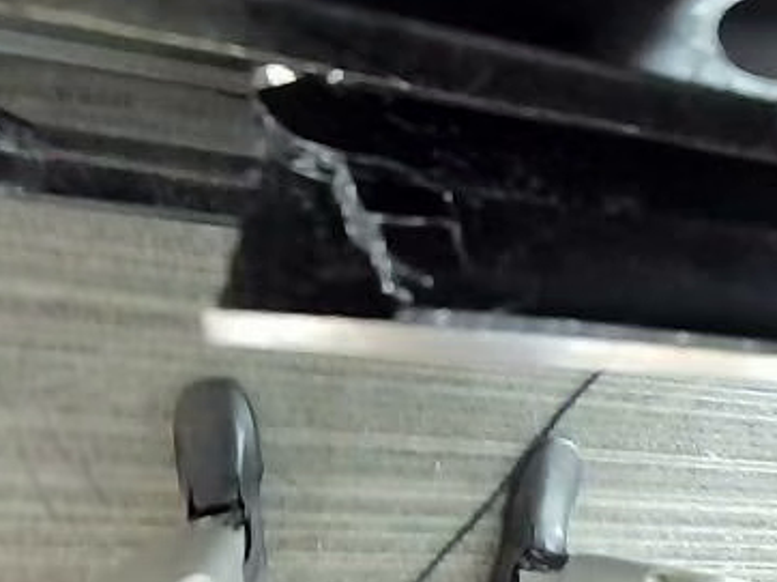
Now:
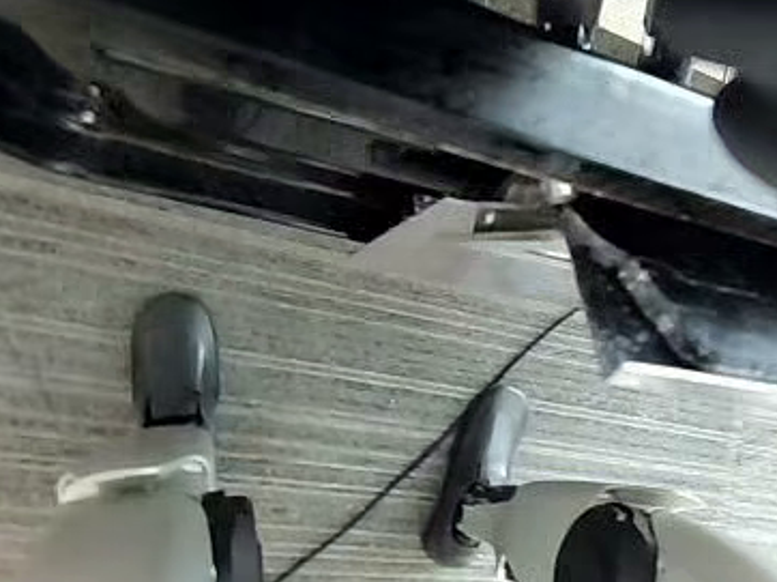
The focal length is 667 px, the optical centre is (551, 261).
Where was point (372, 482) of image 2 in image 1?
[425, 549]
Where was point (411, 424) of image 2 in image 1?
[460, 486]
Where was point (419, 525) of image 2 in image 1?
out of view
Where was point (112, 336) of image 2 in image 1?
[156, 426]
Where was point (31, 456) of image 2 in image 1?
[90, 550]
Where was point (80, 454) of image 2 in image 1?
[134, 544]
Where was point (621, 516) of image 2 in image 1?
out of view
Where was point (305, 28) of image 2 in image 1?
moved
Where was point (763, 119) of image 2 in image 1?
on the gripper
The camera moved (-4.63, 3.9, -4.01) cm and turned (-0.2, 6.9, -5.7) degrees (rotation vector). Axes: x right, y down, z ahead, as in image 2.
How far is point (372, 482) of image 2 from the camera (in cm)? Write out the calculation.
Same point in image 1: (425, 549)
Lens distortion: small
With the camera's turn undone = (425, 549) rotated by (0.2, -6.9, 5.7) degrees = (311, 537)
Shift in x = 311 − 372 = -61 px
Pixels from centre = 311 − 551 = -240 px
Depth = (focal length × move right − pixels from centre × move ahead) / shift = (667 × (-4.63) − (-240) × (-4.01)) / (-61) = (-3088.21 − 962.4) / (-61) = -4050.61 / (-61) = 66.4 cm
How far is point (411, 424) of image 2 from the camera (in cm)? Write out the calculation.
Same point in image 1: (460, 486)
Lens distortion: small
With the camera's turn undone = (460, 486) rotated by (0.2, -6.9, 5.7) degrees = (354, 475)
Shift in x = 354 − 411 = -57 px
Pixels from centre = 354 − 551 = -197 px
Depth = (focal length × move right − pixels from centre × move ahead) / shift = (667 × (-4.63) − (-197) × (-4.01)) / (-57) = (-3088.21 − 789.97) / (-57) = -3878.18 / (-57) = 68.0 cm
